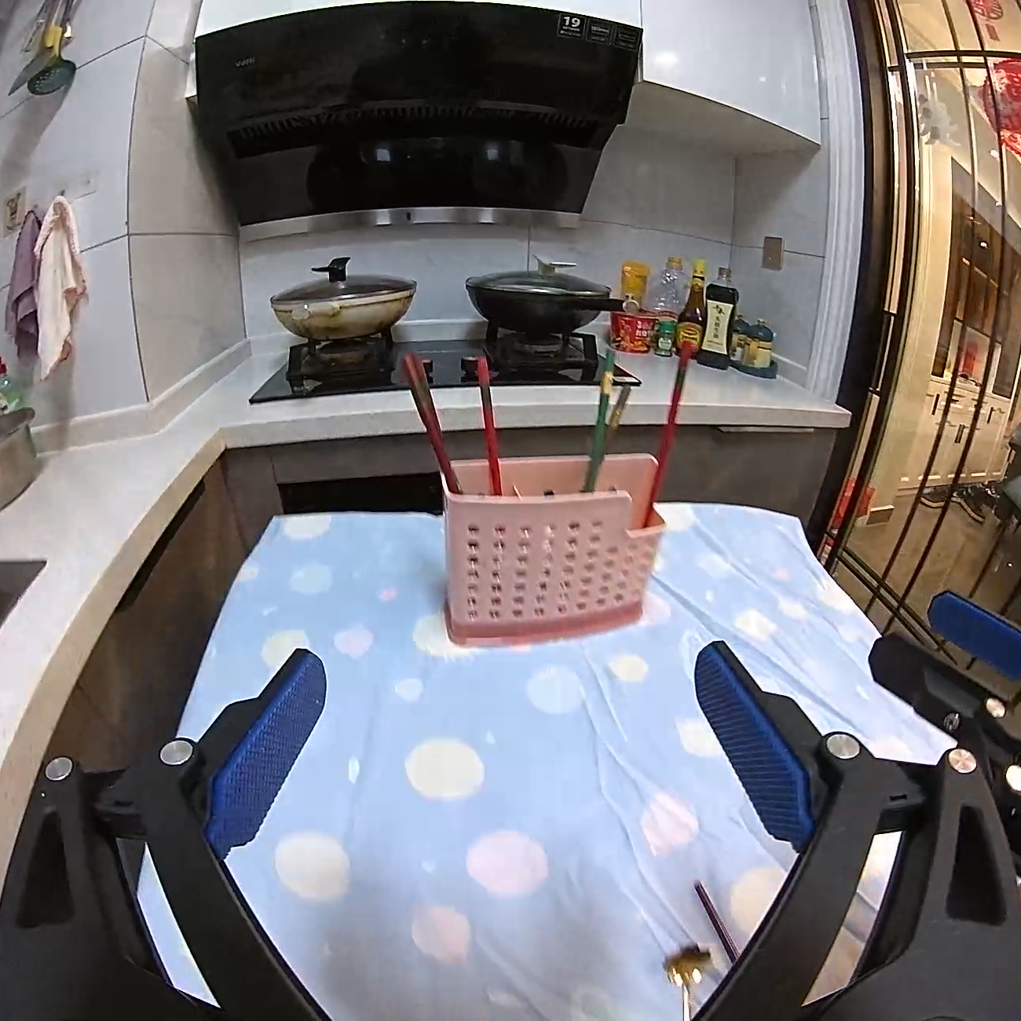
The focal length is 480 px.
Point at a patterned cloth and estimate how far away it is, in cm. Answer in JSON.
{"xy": [489, 831], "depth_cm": 26.2}
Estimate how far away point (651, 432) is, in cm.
87.2
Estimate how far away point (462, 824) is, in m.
0.265
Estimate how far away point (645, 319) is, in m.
1.159
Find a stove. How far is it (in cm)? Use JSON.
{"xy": [367, 363], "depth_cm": 95.5}
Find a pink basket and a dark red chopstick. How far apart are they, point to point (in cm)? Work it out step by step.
Pink basket: pixel (564, 565), depth ~ 38.3 cm
Dark red chopstick: pixel (494, 466), depth ~ 38.9 cm
Gap across the image ~ 9.7 cm
Depth gap = 38.9 - 38.3 = 0.6 cm
Straight-line distance = sqrt(gap across the image**2 + depth gap**2) = sqrt(9.7**2 + 0.6**2) = 9.7 cm
